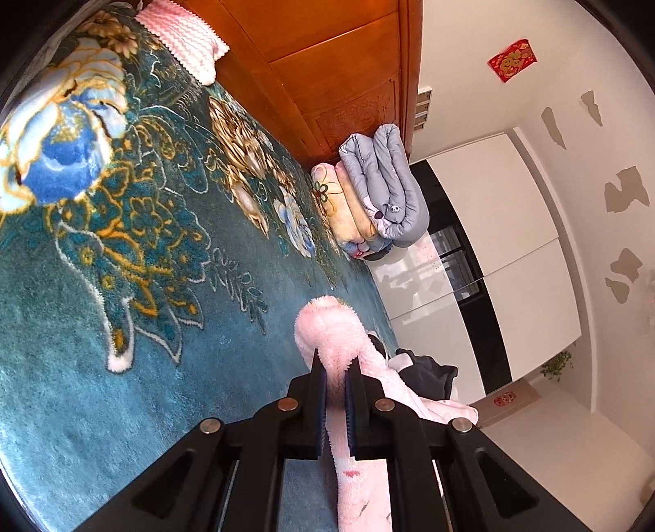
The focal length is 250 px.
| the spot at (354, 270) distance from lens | 113.4 centimeters. |
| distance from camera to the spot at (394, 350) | 130.9 centimeters. |
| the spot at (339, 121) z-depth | 75.8 centimeters. |
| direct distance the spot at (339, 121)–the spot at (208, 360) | 89.2 centimeters. |
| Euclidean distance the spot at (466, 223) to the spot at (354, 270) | 127.0 centimeters. |
